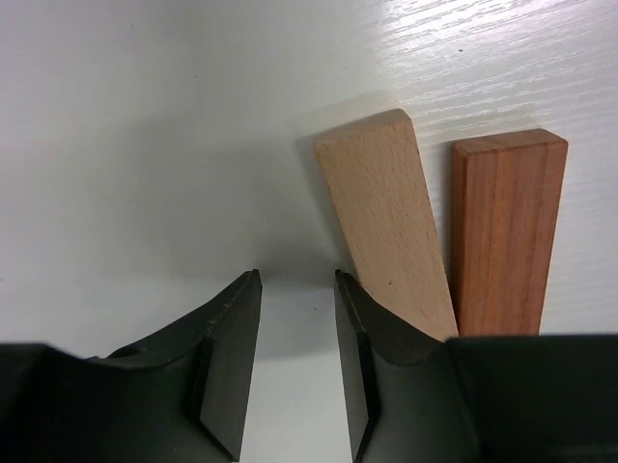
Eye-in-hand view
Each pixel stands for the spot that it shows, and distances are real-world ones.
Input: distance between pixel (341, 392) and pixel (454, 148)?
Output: Around 0.13 m, point to point.
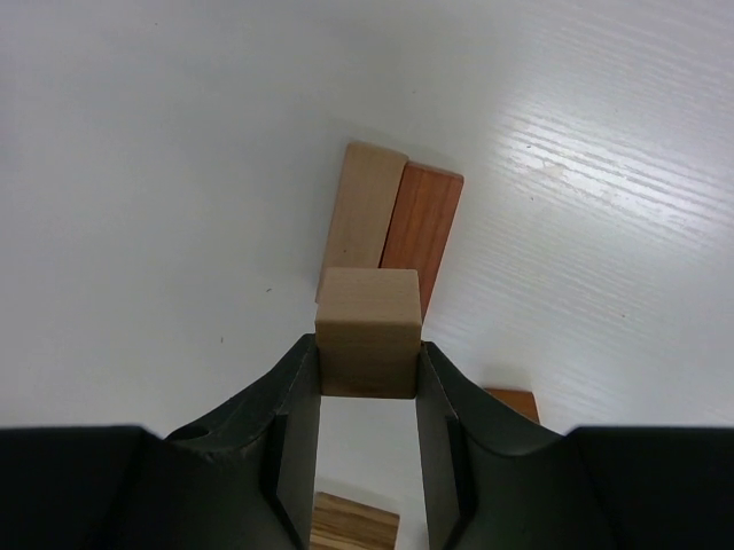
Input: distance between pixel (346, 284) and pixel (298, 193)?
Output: Around 0.12 m, point to point.
